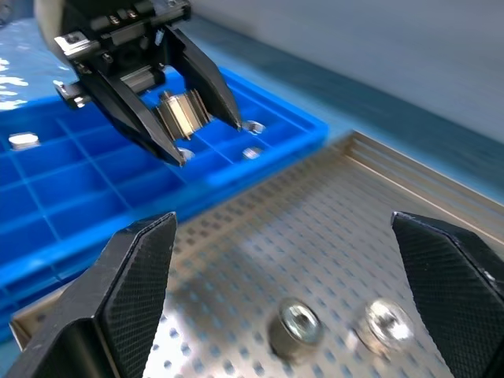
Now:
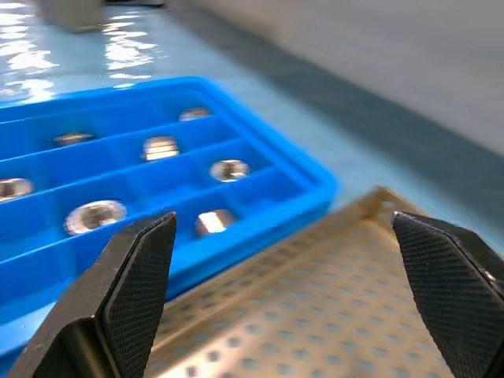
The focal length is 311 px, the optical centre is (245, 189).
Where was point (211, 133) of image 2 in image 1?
hidden
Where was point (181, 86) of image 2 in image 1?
hidden
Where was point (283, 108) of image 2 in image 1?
[275, 88]
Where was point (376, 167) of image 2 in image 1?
[348, 124]
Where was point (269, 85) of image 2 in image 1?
[260, 72]
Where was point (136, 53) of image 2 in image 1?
hidden
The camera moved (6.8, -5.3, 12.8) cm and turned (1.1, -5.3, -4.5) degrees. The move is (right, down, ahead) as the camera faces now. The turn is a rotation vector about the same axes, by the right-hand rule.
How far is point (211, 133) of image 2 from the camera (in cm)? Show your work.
In image 1: hidden, so can't triangulate
Depth by eye: about 30.3 cm
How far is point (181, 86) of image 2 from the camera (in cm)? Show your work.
In image 1: hidden, so can't triangulate
Depth by eye: about 31.7 cm
